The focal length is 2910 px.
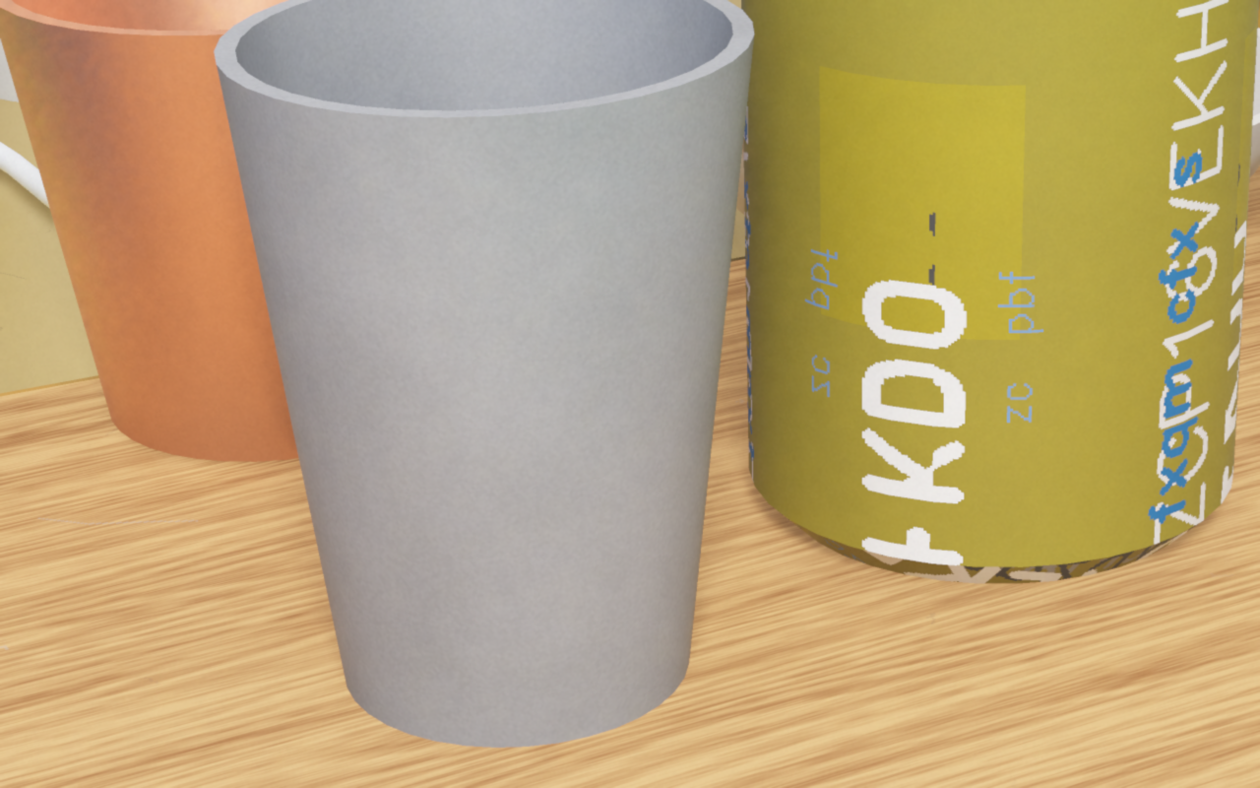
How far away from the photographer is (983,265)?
17.70 inches

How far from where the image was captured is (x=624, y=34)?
1.468ft

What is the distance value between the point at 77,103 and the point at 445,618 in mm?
133

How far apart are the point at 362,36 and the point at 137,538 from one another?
10.7 centimetres

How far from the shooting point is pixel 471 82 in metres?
0.46

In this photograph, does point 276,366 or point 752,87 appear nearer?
point 752,87

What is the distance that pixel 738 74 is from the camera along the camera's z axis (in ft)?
1.33

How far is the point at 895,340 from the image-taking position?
0.46 meters

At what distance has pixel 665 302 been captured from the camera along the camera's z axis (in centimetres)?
40.8

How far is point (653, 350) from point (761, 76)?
0.07m

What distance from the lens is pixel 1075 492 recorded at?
0.47 meters

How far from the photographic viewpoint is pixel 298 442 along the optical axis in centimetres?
43.1

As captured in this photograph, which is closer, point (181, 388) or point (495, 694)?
point (495, 694)

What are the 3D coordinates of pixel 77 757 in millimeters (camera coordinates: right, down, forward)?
(-82, 54, 434)

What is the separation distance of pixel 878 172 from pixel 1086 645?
0.08m

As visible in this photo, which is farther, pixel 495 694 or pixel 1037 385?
pixel 1037 385

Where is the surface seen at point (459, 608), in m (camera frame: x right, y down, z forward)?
(-0.025, 0.031, 0.421)

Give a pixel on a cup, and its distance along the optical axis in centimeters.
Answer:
(498, 336), 39.9 centimeters
